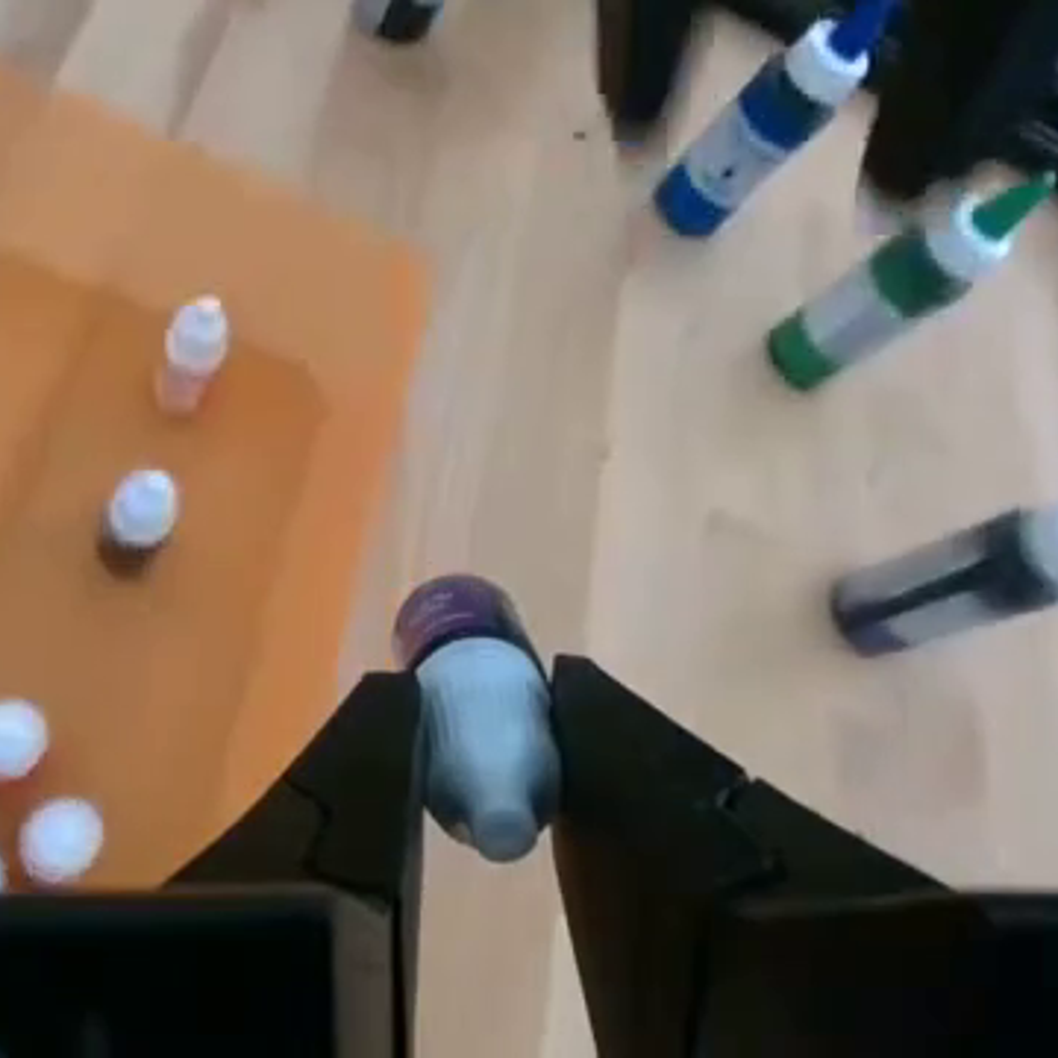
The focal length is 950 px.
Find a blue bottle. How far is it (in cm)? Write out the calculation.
Position in the image: (736, 133)
Edge pixels: (748, 80), (808, 140)
Span in pixels = √((808 − 748)² + (140 − 80)²) = 85 px
Real span ≈ 3.3 cm
Depth = focal length × real span / span in pixels = 950 × 3.3 / 85 = 36.9 cm
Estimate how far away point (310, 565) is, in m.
0.30
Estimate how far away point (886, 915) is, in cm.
4.3
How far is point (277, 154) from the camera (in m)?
0.35
